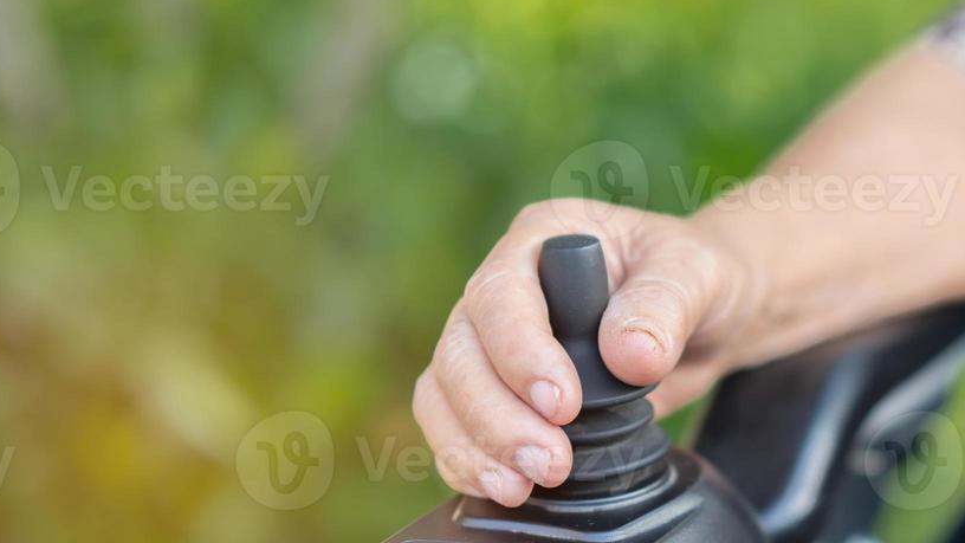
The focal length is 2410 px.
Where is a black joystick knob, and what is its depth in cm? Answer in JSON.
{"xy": [607, 396], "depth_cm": 58.5}
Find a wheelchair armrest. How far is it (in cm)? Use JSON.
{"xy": [843, 403], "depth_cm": 68.7}
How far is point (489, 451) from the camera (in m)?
0.592
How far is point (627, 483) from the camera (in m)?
0.587
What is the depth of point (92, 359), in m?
1.026
